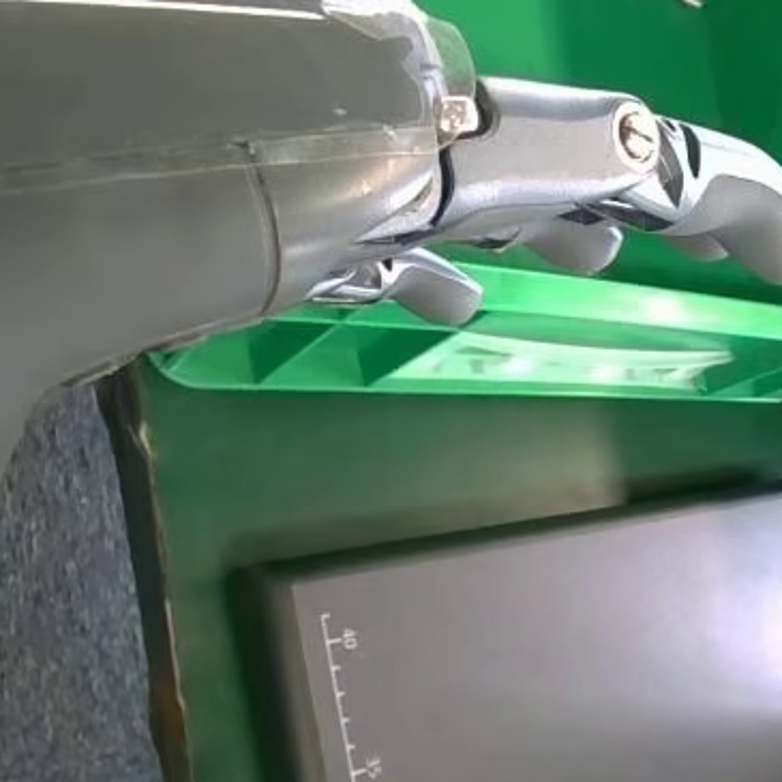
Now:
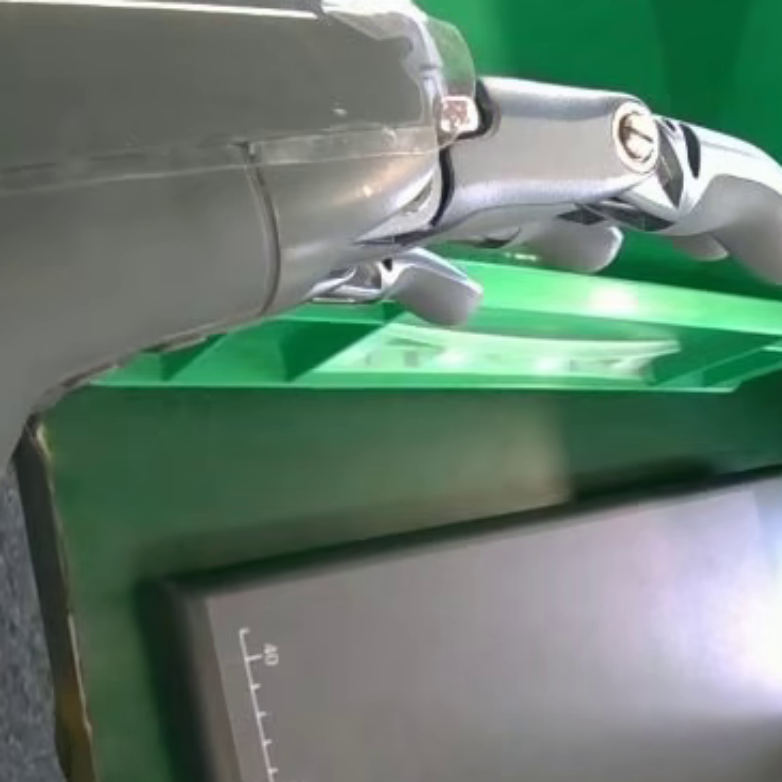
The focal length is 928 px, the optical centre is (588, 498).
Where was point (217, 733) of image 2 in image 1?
[301, 710]
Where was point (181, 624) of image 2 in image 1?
[268, 607]
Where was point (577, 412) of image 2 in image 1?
[632, 419]
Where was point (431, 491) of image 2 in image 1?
[495, 493]
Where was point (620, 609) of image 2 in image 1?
[673, 608]
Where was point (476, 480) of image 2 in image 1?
[537, 483]
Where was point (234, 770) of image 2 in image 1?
[316, 745]
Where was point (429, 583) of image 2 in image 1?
[494, 577]
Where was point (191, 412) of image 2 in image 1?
[277, 414]
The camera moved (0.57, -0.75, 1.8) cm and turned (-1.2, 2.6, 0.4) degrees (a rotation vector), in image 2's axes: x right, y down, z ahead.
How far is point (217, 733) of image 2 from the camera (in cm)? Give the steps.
In image 1: (301, 710)
Lens distortion: small
Corrected for the turn = (301, 710) rotated by (1.2, -2.6, -0.4) degrees = (257, 695)
Parallax in x = 257 - 217 = 40 px
Pixels from centre = 257 - 588 = -331 px
Depth = (focal length × move right - pixels from centre × move ahead) / parallax = (928 × 0.57 - (-331) × 1.8) / 40 = (528.96 - (-595.8)) / 40 = 1124.76 / 40 = 28.1 cm
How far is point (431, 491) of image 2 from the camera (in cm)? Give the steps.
In image 1: (495, 493)
Lens distortion: small
Corrected for the turn = (495, 493) rotated by (1.2, -2.6, -0.4) degrees = (452, 474)
Parallax in x = 452 - 431 = 21 px
Pixels from centre = 452 - 588 = -136 px
Depth = (focal length × move right - pixels from centre × move ahead) / parallax = (928 × 0.57 - (-136) × 1.8) / 21 = (528.96 - (-244.8)) / 21 = 773.76 / 21 = 36.8 cm
